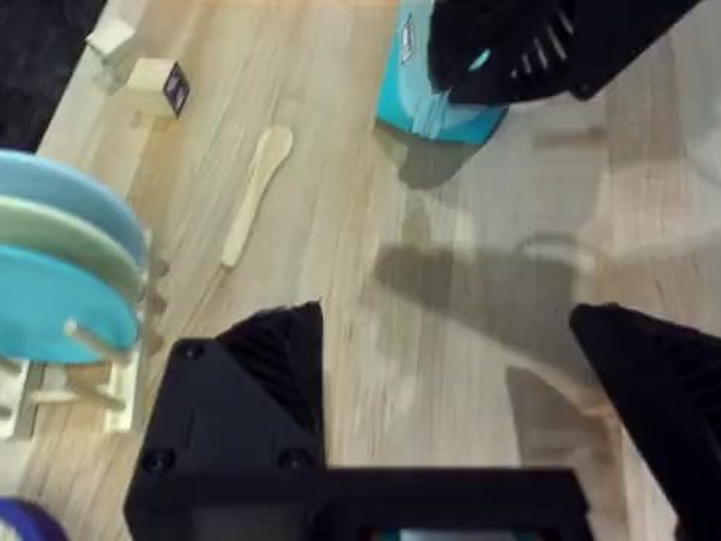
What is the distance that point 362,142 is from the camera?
0.381 meters

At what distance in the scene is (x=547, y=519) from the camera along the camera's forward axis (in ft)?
0.292

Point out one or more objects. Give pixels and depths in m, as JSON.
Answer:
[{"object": "wooden spoon", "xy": [257, 196], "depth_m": 0.364}, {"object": "bag", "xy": [427, 116], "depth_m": 0.339}]

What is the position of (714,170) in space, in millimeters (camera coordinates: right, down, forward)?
(216, -61, 350)

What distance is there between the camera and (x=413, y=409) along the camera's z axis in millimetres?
299

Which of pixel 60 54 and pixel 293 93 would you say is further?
pixel 60 54

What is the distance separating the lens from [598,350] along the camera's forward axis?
201 mm

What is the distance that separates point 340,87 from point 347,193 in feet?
0.304

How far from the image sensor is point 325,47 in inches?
16.67

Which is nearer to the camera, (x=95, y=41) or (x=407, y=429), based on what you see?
(x=407, y=429)

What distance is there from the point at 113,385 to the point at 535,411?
9.16 inches

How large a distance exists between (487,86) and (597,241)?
0.134 metres

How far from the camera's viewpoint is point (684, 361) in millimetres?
179

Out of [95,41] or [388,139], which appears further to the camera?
[95,41]

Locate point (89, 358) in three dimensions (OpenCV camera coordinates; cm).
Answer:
(-16.0, 5.2, 31.3)

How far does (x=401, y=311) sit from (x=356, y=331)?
2.9cm

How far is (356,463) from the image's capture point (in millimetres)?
290

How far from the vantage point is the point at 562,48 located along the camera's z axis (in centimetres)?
22.6
